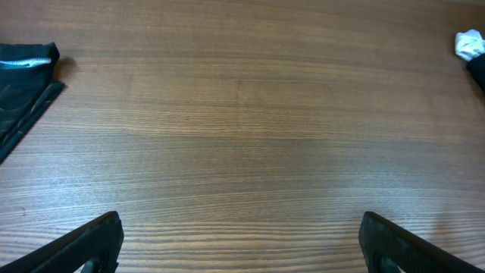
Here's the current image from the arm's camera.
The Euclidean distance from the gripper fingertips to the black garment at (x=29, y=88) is 37 cm.
